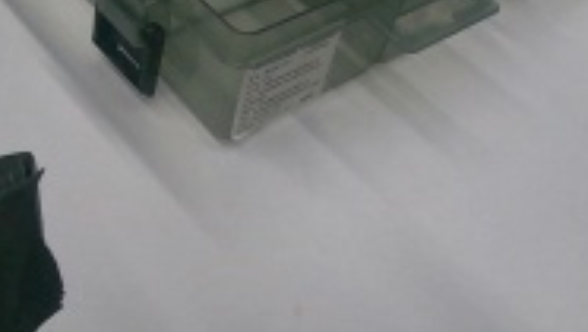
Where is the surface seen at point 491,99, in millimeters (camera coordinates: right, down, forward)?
(66, -22, 232)

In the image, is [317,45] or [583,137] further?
[583,137]

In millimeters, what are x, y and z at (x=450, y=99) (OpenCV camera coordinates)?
(51, -22, 228)

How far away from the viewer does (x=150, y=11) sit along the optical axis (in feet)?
0.572

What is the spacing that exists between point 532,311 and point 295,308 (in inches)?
2.50

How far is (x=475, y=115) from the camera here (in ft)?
0.738

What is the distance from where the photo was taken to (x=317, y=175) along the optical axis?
196mm

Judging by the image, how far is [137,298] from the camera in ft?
0.532

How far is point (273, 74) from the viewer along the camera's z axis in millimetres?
180

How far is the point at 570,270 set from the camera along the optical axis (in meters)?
0.194

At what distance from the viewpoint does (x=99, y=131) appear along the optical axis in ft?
0.625

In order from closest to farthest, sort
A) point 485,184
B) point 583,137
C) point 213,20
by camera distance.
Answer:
point 213,20 < point 485,184 < point 583,137

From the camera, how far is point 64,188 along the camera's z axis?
0.177 meters

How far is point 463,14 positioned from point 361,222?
0.067 meters

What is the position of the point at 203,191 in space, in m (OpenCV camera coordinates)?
(-0.024, 0.007, 0.185)

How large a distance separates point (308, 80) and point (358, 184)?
33mm

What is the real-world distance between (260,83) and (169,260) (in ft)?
0.167

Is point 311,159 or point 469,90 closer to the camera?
point 311,159

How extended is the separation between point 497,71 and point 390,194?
0.075 metres

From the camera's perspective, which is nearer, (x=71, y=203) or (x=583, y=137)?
(x=71, y=203)

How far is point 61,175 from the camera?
17.9 cm

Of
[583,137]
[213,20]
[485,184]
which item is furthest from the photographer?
[583,137]

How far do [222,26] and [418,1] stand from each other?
0.064 m
